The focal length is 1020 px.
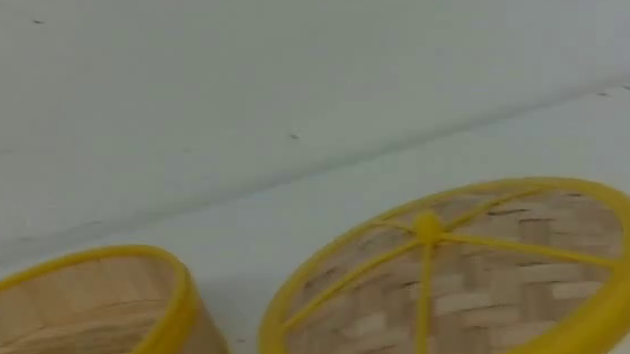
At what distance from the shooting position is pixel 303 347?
52.5 centimetres

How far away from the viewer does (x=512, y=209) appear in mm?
551

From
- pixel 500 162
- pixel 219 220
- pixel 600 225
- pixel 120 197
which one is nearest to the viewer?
pixel 600 225

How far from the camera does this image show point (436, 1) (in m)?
0.756

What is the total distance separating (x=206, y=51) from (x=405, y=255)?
32.7cm

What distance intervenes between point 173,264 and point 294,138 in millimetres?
266

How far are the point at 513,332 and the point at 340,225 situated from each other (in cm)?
25.4

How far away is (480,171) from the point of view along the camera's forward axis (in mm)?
701

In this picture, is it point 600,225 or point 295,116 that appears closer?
point 600,225

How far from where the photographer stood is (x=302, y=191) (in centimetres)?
79.4

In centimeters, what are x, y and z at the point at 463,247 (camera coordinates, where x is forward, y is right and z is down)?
(52.4, 7.7, 3.7)

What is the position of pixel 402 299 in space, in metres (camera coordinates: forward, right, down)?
(0.509, 0.044, 0.062)

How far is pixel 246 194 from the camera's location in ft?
2.753

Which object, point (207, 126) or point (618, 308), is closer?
point (618, 308)

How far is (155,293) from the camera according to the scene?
61.9 cm

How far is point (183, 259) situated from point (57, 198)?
0.568 feet

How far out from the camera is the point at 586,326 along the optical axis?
0.453 m

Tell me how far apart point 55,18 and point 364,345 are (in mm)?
439

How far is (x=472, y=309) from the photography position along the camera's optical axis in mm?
482

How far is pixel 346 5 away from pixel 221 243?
7.93 inches

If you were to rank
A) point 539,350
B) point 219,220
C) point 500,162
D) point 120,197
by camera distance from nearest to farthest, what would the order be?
point 539,350 → point 500,162 → point 219,220 → point 120,197

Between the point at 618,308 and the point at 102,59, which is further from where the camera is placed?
the point at 102,59

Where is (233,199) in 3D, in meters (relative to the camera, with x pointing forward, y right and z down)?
(0.839, -0.067, 0.019)
